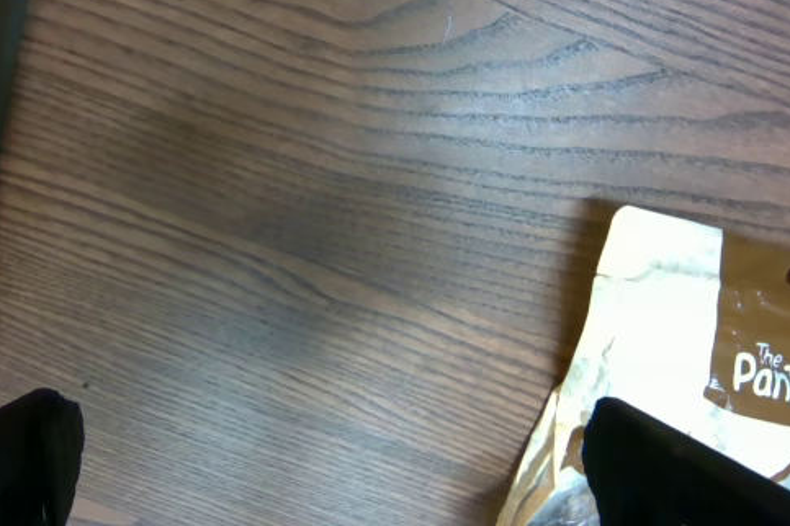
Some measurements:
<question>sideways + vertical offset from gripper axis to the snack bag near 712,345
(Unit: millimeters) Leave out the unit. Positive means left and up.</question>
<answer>[-159, -64]</answer>
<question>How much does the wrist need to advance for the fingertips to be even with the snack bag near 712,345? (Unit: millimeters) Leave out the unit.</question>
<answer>103</answer>
